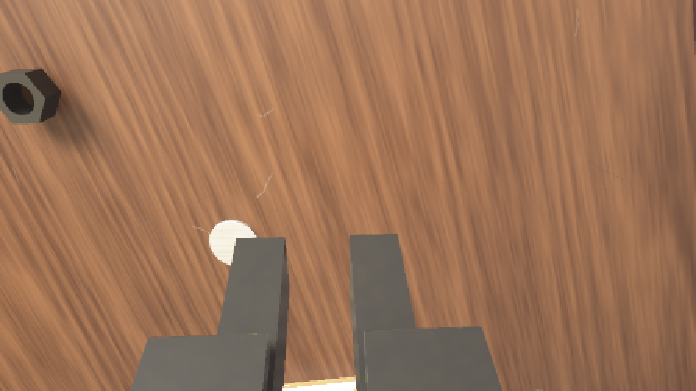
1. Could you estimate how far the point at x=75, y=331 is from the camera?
That's 25.0 centimeters.
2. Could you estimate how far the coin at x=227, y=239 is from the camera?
That's 21.6 centimeters.
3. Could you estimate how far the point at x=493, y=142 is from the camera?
That's 18.8 centimeters.
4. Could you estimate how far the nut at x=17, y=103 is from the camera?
That's 19.7 centimeters.
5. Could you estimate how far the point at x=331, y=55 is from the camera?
That's 18.1 centimeters.
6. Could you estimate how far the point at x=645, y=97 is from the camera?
That's 17.6 centimeters.
